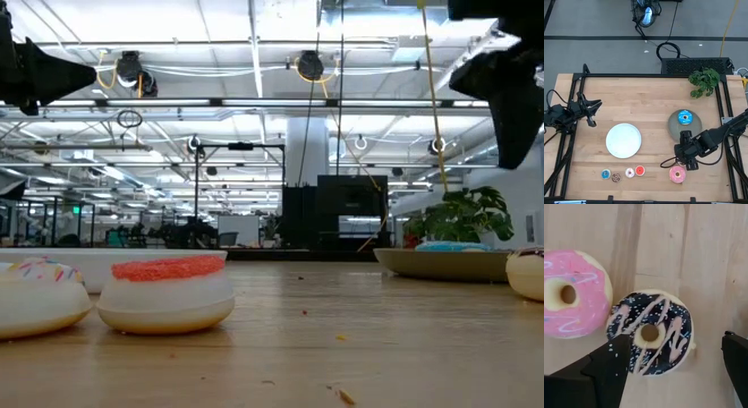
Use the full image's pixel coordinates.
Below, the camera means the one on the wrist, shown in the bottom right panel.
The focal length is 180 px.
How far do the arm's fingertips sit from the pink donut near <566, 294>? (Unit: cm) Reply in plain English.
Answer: Straight-line range from the fingertips to the pink donut near <566, 294>: 12.3 cm.
